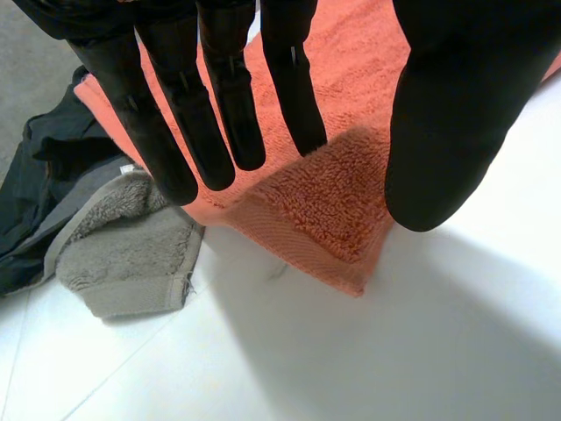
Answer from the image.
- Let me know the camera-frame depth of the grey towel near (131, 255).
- That's 22.7 cm.
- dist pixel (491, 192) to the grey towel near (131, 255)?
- Estimated: 21.0 cm.
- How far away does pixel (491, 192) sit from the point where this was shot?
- 15.4 cm, roughly.
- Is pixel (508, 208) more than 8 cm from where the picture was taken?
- Yes.
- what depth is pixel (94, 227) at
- Estimated at 25.1 cm.
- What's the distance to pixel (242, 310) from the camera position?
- Maybe 17.2 cm.
